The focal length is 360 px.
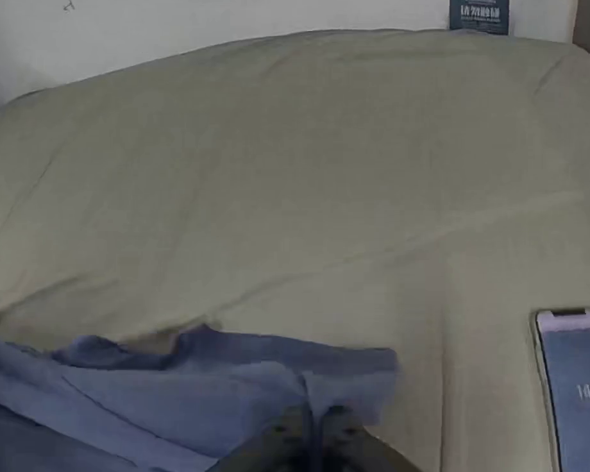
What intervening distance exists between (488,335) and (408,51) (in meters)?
0.642

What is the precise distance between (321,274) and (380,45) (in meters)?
0.644

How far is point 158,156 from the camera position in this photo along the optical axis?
51.0cm

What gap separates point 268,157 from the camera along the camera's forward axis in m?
0.456

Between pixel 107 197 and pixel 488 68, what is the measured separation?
0.682 meters

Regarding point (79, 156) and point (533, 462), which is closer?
point (533, 462)

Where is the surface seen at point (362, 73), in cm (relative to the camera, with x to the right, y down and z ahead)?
(11.9, -29.7, 61.6)

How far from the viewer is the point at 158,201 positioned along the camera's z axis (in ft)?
1.418

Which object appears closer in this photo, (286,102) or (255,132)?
(255,132)

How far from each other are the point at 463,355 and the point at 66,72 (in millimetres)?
1496

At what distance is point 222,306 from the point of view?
1.024ft

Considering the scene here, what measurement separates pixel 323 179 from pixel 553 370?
301mm

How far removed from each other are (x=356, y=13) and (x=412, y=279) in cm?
89.7

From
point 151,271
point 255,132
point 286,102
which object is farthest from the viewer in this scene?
point 286,102

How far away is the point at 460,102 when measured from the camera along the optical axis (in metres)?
0.488

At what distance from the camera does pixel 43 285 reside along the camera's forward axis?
365 millimetres

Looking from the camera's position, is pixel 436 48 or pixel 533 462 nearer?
pixel 533 462

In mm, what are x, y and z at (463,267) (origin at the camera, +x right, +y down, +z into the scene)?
(149, 27, 297)

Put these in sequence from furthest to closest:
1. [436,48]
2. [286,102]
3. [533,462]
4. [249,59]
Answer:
1. [249,59]
2. [436,48]
3. [286,102]
4. [533,462]

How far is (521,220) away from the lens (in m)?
0.318

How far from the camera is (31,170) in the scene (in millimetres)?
585

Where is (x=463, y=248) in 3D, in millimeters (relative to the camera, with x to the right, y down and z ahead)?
(154, 11, 311)

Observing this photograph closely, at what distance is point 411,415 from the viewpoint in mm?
224
